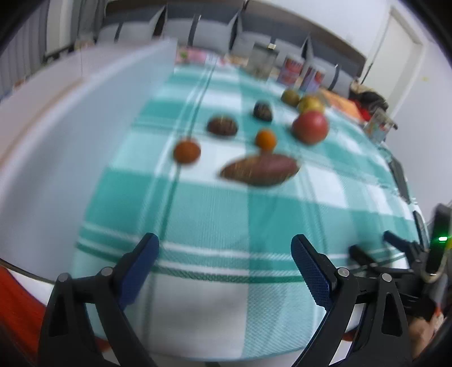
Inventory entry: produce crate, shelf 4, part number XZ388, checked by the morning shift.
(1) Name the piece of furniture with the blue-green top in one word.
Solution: Table
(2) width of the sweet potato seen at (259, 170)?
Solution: 3.5 cm
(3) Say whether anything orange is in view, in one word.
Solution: Yes
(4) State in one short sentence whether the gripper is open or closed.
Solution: The gripper is open.
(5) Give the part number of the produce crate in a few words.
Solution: Part number XZ388
